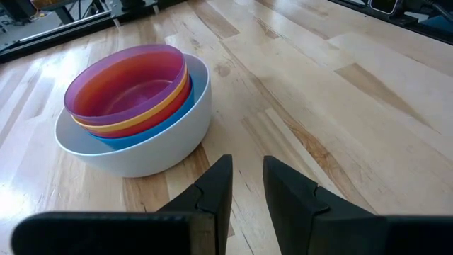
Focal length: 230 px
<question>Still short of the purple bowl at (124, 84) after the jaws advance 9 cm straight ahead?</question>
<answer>yep</answer>
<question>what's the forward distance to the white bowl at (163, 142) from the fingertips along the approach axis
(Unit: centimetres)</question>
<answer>8.0 cm</answer>
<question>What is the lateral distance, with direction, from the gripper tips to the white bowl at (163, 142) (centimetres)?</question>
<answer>left: 6.5 cm</answer>
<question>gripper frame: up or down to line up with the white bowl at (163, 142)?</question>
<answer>down</answer>
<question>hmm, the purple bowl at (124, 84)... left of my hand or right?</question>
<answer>left</answer>
